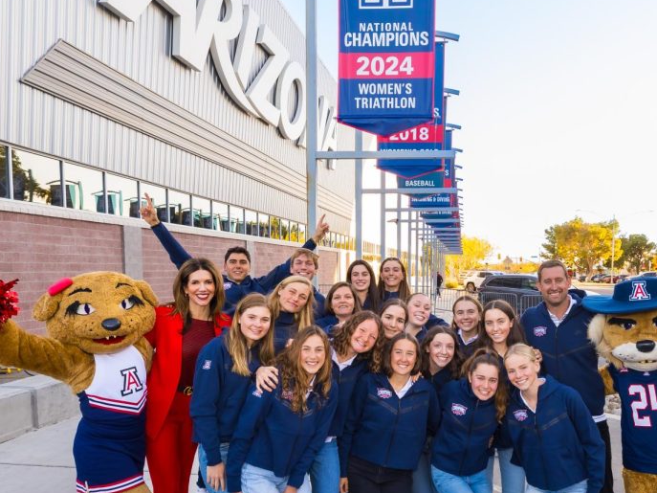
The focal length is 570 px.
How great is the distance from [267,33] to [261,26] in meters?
0.38

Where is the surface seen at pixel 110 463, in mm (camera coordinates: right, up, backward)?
(-1013, -1021, -2696)

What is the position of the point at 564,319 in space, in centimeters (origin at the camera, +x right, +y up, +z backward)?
(148, -45, -340)

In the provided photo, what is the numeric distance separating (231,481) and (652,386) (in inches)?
91.3

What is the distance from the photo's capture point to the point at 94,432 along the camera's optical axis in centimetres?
273

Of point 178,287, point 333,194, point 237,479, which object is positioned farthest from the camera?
point 333,194

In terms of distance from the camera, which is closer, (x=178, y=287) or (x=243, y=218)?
(x=178, y=287)

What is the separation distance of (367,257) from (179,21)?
2485 centimetres

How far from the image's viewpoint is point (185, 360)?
10.6 feet

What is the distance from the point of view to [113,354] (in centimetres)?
287

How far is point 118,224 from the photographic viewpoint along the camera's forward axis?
37.8ft

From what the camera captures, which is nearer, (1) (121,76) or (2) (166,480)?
(2) (166,480)

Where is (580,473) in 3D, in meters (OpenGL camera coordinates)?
(1.33, -1.19, -2.82)

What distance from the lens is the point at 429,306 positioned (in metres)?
4.09

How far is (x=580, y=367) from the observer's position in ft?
10.7

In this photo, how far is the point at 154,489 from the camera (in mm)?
2928

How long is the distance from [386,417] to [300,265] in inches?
77.8

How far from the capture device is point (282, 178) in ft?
70.6

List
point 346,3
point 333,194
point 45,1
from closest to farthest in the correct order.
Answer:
1. point 346,3
2. point 45,1
3. point 333,194

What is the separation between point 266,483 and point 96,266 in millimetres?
8980

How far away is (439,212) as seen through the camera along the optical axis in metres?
21.1

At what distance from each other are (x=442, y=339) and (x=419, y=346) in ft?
0.46
